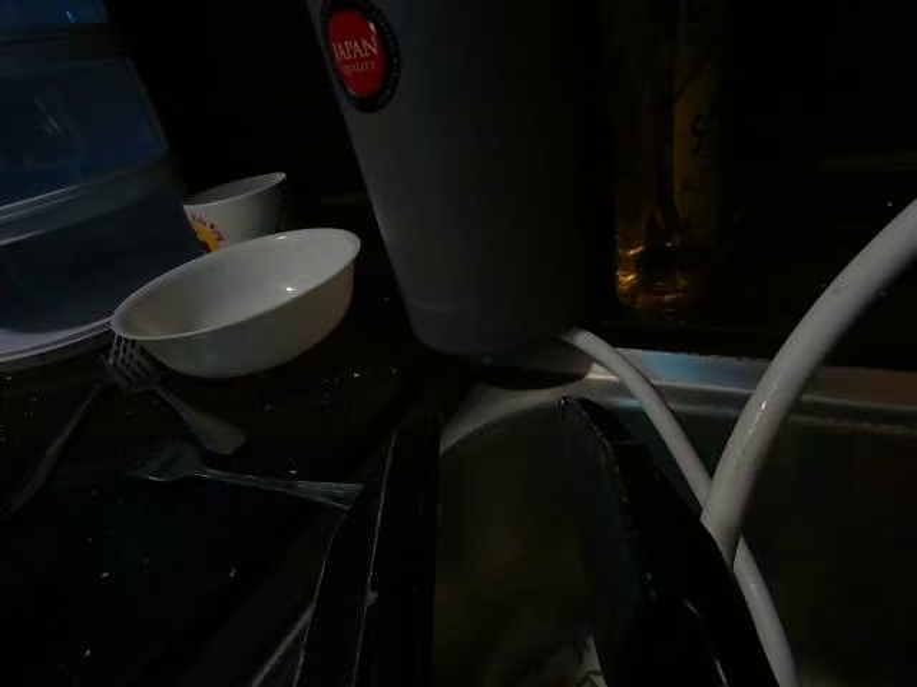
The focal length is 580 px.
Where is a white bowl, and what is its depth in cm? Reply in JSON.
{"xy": [218, 301], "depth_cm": 41.1}
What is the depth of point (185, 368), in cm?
33.4
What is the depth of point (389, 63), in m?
0.246
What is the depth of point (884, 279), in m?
0.156
